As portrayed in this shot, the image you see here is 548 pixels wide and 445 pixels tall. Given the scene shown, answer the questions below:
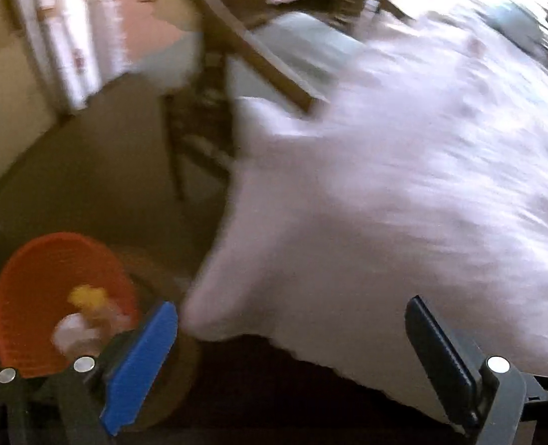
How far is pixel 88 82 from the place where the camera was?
4.090 feet

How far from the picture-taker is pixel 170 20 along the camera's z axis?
176.8 centimetres

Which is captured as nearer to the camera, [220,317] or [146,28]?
[220,317]

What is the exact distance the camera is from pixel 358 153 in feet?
0.541

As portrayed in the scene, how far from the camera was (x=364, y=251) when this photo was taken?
0.499 feet

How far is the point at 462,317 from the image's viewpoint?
0.139 m

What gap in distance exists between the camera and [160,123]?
1.185m

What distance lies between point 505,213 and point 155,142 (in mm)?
1195

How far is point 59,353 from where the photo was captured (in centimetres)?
35.2

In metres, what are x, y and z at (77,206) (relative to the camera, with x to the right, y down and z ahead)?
(-0.723, -0.056, 0.967)

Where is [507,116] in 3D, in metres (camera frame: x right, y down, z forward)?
(0.243, -0.111, 0.241)

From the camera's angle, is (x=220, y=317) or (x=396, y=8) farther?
(x=396, y=8)

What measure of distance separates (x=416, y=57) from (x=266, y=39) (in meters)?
0.555

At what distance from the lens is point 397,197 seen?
15.4cm

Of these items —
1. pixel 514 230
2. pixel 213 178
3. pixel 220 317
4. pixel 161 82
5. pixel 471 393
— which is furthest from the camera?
pixel 161 82

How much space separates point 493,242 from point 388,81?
13.4 centimetres

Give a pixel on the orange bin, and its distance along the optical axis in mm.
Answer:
(40, 297), 336 mm

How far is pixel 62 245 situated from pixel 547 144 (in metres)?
0.603
